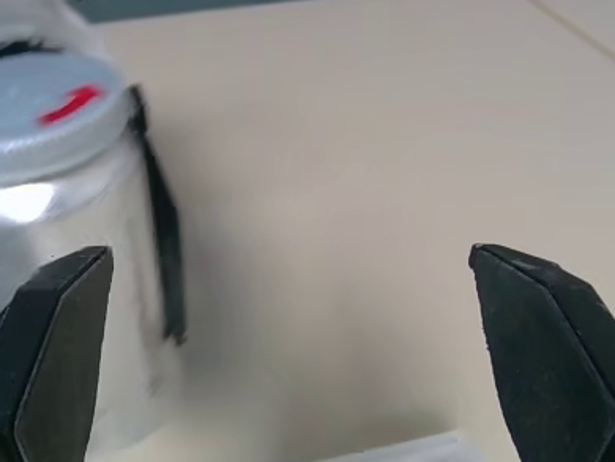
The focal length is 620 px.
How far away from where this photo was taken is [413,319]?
399mm

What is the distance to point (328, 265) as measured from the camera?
43.5cm

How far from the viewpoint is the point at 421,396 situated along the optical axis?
35.4 cm

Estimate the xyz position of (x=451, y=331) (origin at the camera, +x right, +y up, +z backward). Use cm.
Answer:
(8.7, -6.2, -39.1)

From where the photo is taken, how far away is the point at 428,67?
2.232 feet

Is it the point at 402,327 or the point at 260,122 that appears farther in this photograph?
the point at 260,122

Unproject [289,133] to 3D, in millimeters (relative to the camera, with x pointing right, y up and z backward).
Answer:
(-18, 90, -571)

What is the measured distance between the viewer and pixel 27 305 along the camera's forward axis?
0.319 feet

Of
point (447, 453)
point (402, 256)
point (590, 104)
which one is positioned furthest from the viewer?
point (590, 104)

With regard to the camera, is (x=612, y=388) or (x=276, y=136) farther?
(x=276, y=136)

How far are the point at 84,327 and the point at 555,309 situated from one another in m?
0.078

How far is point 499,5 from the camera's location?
0.818 m

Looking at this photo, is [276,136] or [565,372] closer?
[565,372]

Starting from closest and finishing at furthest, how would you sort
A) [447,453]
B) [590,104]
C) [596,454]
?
1. [596,454]
2. [447,453]
3. [590,104]

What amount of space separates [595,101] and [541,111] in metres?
0.058

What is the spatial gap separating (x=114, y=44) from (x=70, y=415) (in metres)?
0.712

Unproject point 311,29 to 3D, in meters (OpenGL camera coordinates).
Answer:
(0.003, 0.248, -0.765)

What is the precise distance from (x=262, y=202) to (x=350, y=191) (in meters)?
0.071

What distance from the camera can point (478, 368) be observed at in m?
0.370

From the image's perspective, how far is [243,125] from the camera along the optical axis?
58.5 centimetres

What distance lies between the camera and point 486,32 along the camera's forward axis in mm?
753

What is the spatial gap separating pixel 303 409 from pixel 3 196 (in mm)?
234

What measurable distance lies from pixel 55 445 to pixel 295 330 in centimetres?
30.1
